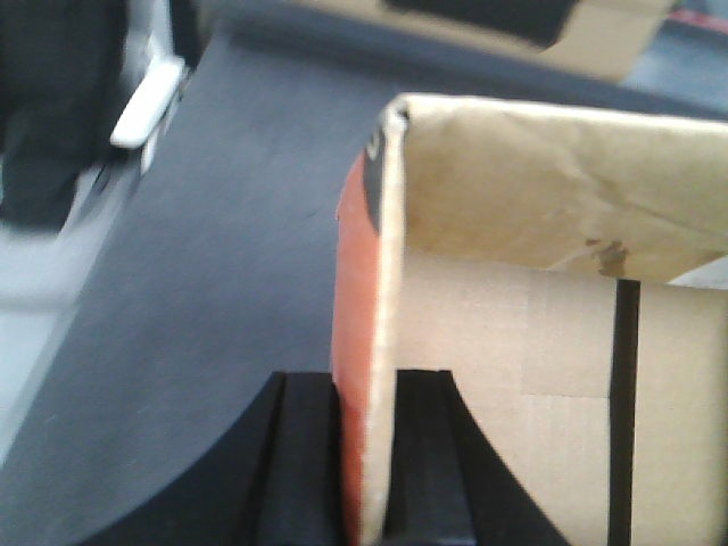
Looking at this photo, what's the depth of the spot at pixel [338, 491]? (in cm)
7.8 cm
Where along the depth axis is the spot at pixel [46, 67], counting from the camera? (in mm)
994 mm
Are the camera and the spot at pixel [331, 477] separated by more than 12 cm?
nope
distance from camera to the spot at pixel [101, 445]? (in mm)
440 mm
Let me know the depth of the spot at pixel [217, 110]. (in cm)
68.9 cm
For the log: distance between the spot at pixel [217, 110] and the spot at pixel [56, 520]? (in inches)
18.3 in
